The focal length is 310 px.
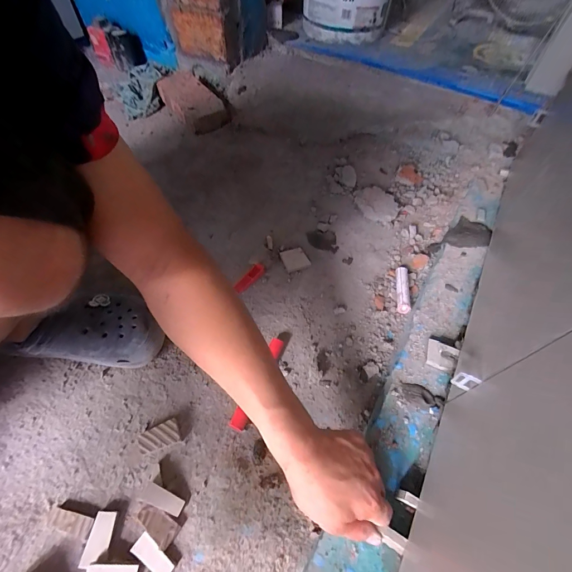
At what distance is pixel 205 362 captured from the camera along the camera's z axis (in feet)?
1.03

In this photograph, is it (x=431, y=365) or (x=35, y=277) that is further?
(x=431, y=365)

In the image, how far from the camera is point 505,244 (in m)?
0.57

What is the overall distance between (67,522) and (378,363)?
437 millimetres

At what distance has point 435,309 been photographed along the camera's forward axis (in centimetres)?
50.3

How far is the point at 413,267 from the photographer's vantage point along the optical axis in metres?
0.58

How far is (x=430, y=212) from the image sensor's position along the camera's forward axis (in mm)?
676

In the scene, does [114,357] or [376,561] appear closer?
[376,561]

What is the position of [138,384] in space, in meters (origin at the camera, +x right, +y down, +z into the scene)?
(-0.215, 0.144, 0.453)

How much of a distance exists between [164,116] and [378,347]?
82.5cm

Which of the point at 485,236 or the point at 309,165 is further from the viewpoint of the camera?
the point at 309,165

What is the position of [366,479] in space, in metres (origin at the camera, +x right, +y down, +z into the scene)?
(0.079, 0.192, 0.307)

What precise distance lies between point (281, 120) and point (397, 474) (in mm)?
833

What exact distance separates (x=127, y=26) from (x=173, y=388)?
1.07 metres

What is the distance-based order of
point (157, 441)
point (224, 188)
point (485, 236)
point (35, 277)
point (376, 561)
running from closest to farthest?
point (35, 277) < point (376, 561) < point (157, 441) < point (485, 236) < point (224, 188)

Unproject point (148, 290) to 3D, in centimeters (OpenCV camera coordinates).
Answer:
(-13.2, 0.5, 29.8)

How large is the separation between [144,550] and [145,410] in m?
0.15

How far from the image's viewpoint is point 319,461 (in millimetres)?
303

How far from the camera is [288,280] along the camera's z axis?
1.851ft

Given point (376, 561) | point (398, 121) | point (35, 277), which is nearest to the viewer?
point (35, 277)

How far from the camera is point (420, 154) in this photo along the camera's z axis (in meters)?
0.78

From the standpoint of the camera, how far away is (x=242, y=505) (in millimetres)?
374

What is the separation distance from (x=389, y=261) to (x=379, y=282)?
5.8 centimetres
